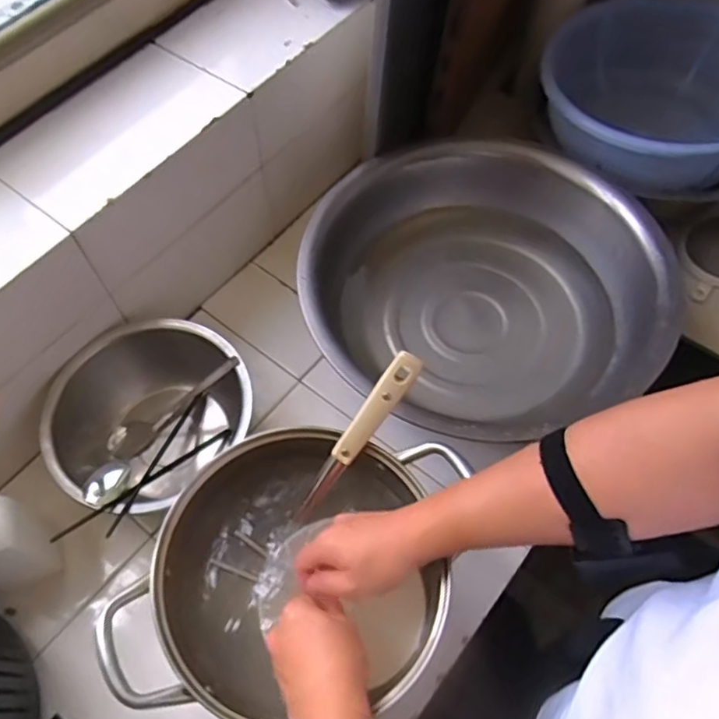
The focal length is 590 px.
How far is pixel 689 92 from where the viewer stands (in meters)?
0.870

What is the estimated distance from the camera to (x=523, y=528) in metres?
0.421

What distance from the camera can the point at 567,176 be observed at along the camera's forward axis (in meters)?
0.756

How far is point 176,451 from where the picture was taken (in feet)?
2.307

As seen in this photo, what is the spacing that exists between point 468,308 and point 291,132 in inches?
12.93

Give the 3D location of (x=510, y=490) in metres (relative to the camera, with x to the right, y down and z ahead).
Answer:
(0.107, 0.094, 0.426)

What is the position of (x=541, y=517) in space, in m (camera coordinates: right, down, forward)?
(0.127, 0.111, 0.417)

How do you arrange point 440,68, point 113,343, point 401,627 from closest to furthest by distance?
point 401,627 → point 113,343 → point 440,68

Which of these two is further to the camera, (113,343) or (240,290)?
(240,290)

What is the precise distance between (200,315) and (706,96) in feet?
2.500

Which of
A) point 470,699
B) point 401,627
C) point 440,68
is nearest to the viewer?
point 401,627

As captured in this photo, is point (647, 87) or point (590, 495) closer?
point (590, 495)

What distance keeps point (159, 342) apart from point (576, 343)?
0.490 metres

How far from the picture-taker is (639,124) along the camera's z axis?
91.1cm

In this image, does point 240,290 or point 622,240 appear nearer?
point 622,240

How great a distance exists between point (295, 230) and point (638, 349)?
1.547ft

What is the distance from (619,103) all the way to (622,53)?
0.066 metres

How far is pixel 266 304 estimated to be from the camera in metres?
0.789

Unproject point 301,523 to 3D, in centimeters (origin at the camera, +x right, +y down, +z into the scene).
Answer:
(-5.8, 16.1, 57.4)

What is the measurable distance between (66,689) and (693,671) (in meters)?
0.552

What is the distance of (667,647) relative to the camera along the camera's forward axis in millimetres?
349

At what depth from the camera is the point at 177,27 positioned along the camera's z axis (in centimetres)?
71.8

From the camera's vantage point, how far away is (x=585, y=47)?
0.847 meters
